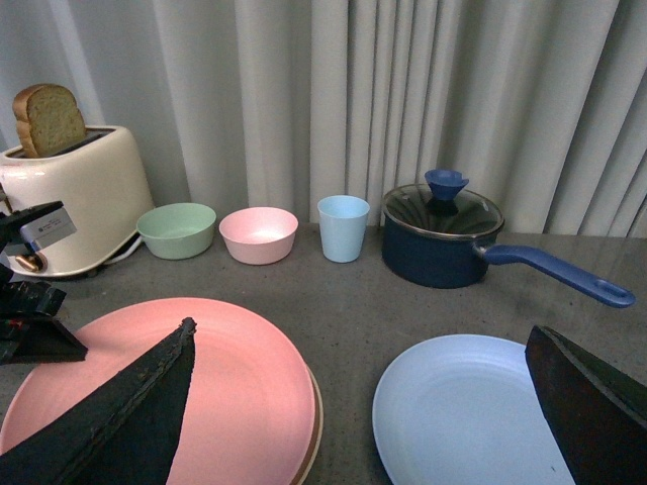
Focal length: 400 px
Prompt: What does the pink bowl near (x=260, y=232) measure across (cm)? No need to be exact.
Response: Around 11 cm, I'd say.

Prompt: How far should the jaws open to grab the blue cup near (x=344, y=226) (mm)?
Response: Something like 65 mm.

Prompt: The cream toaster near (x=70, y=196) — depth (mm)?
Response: The camera is 497 mm from the cream toaster near (x=70, y=196).

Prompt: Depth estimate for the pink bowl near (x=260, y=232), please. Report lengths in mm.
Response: That's 646 mm.

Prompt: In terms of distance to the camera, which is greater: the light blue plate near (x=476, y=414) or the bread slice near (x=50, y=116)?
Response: It would be the bread slice.

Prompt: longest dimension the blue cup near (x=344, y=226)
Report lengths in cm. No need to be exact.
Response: Roughly 10 cm at its longest.

